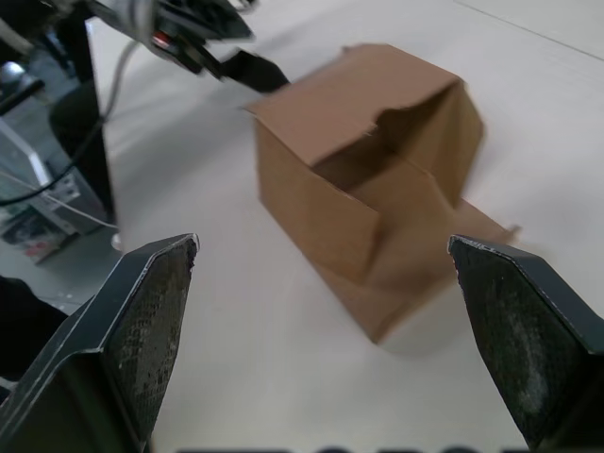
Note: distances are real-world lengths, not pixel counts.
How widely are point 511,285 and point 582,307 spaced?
13mm

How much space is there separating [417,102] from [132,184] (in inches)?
9.99

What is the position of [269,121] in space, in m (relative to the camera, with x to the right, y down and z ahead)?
(-0.020, -0.058, 0.209)

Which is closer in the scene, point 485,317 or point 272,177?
point 485,317

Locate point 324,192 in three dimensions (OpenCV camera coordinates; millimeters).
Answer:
(10, -16, 189)

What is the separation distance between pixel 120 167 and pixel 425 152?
275mm

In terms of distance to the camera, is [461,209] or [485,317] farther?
[461,209]

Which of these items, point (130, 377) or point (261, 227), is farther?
point (261, 227)

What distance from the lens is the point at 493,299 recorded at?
3.15 inches

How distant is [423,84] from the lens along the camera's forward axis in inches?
7.98

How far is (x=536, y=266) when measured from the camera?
7.1 cm

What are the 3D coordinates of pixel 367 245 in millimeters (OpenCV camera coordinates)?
(31, 11, 185)

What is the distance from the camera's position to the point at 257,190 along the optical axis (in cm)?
28.1

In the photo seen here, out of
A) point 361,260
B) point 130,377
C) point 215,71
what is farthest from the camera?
point 215,71

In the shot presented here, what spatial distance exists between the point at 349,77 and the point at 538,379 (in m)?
0.19

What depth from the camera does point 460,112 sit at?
0.20 meters

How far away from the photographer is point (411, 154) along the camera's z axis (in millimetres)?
237

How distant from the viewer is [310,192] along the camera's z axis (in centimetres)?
19.7

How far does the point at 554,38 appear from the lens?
294 mm

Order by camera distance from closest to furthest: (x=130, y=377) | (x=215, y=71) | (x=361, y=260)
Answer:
(x=130, y=377)
(x=361, y=260)
(x=215, y=71)

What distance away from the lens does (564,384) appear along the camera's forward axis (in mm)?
60

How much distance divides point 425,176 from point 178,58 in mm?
215

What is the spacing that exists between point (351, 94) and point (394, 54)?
4.6 centimetres
